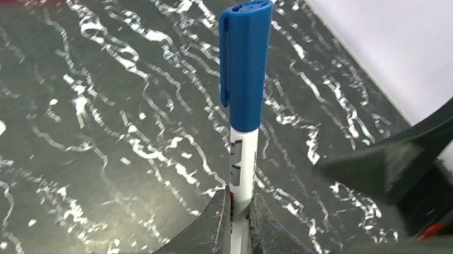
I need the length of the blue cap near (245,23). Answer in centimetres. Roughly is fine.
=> Approximately 4 cm
